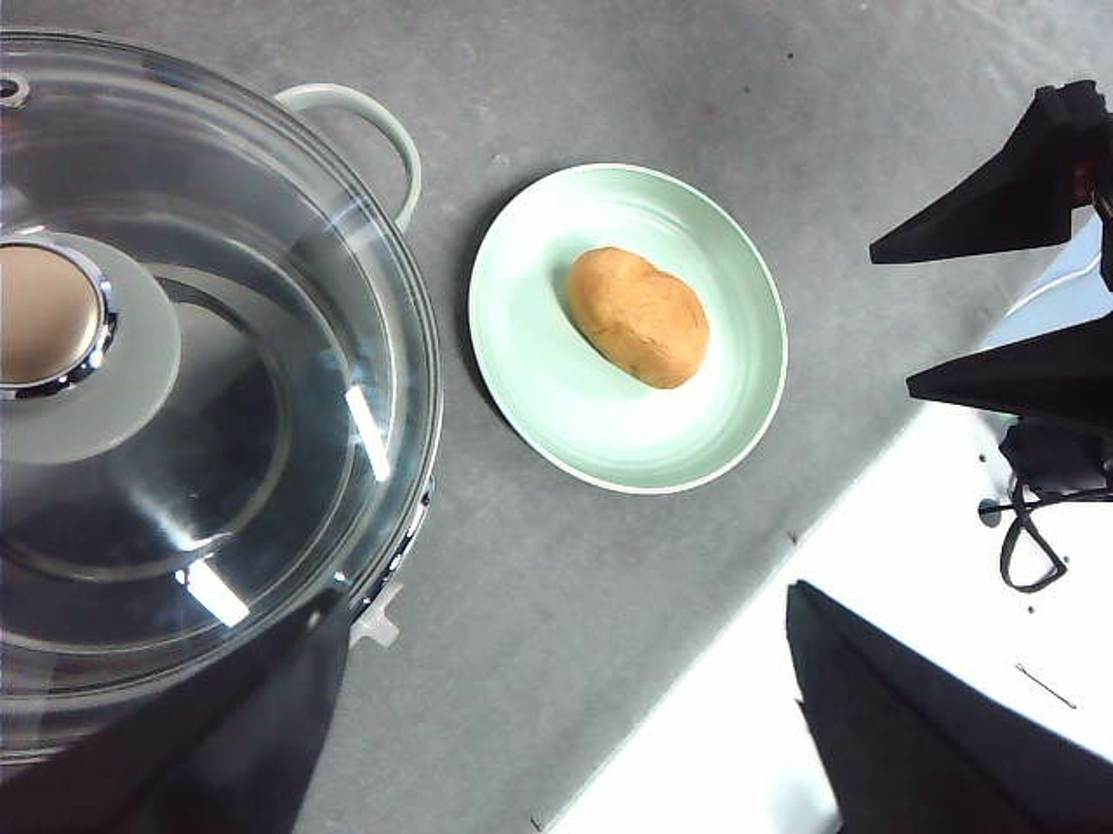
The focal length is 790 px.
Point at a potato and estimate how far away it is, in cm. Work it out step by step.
Position in the image: (640, 313)
Opposite edges: (567, 274), (707, 358)
Size in the image = sqrt((707 - 567)^2 + (358 - 274)^2) = 163 px
Actual size: about 9.5 cm
Depth = focal length * actual size / size in the image = 790 * 9.5 / 163 = 46.0 cm
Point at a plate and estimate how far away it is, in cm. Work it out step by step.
Position in the image: (541, 372)
Opposite edges: (627, 165), (627, 492)
Size in the image = 492 - 165 = 327 px
Actual size: about 20.3 cm
Depth = focal length * actual size / size in the image = 790 * 20.3 / 327 = 49.0 cm
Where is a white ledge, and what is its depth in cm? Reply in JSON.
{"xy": [868, 593], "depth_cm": 50.5}
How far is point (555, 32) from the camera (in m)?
0.524
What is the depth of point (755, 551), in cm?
48.6
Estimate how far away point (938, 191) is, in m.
0.606
